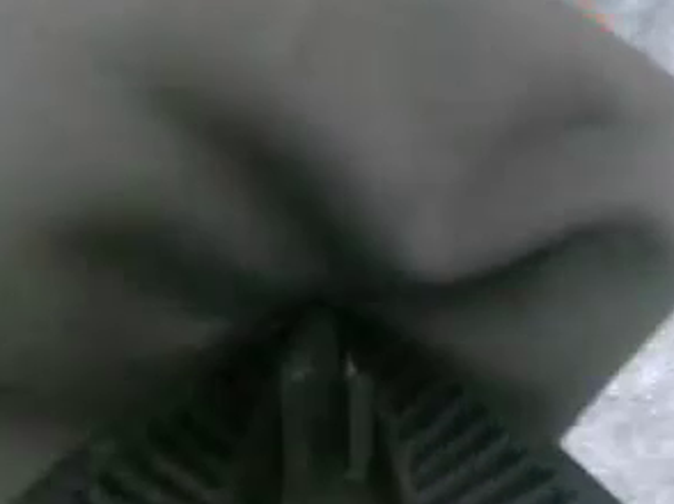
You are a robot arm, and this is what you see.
straight-line distance point (567, 484) to point (388, 445) (mm) = 18
point (567, 484) range from camera (mm) = 97
point (416, 415) camera depth (mm) = 109
point (537, 482) distance from lens (mm) = 98
direct distance point (118, 454)–point (246, 369) (mm) = 21
point (246, 369) depth from viewpoint (mm) = 120
